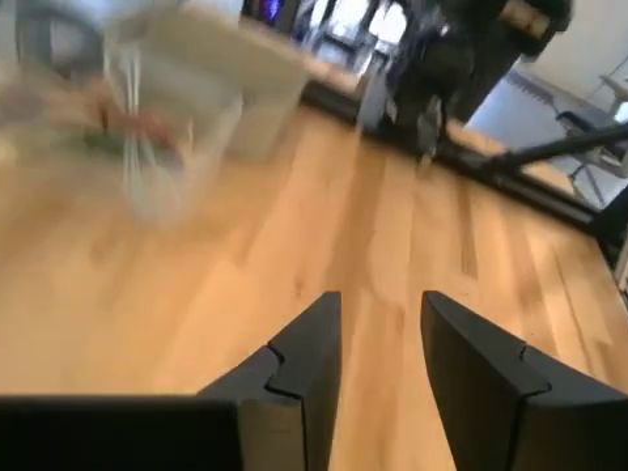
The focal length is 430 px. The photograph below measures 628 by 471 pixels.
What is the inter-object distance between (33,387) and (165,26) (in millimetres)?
416

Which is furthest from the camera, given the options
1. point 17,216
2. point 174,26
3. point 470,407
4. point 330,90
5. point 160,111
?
point 330,90

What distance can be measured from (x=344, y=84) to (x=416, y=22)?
0.172 meters

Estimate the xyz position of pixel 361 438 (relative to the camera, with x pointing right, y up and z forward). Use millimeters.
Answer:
(34, -144, 295)

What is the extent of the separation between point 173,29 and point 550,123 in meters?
3.612

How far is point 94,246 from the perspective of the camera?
336mm

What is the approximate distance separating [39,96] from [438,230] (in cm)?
40.6

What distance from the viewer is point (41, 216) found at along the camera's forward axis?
33.9cm

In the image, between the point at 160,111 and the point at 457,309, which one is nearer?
the point at 457,309

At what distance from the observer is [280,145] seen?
0.517m

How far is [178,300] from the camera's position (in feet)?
1.074

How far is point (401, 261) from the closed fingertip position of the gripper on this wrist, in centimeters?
34.3

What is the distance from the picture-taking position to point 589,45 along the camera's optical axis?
12.252 ft

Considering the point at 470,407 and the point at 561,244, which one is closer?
the point at 470,407

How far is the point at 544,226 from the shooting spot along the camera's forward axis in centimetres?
60.0

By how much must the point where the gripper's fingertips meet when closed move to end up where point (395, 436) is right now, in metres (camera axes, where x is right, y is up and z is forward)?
(0.042, -0.127, 0.196)

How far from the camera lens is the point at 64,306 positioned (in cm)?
29.6

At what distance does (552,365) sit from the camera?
0.064 meters

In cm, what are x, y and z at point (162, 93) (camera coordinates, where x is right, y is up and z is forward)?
(-14.6, 13.8, 42.3)

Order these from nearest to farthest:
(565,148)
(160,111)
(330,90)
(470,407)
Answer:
(470,407)
(160,111)
(565,148)
(330,90)

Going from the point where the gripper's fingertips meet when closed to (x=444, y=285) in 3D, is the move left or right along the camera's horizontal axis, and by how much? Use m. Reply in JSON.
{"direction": "right", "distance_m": 0.119}

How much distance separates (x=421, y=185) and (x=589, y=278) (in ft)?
0.854

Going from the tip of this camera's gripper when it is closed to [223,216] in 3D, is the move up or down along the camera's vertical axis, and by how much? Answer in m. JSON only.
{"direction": "up", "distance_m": 0.038}

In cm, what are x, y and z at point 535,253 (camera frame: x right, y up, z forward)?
(29.6, -2.3, 54.3)

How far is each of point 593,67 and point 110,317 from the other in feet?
15.871

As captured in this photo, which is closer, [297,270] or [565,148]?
[297,270]

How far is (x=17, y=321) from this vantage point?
280mm
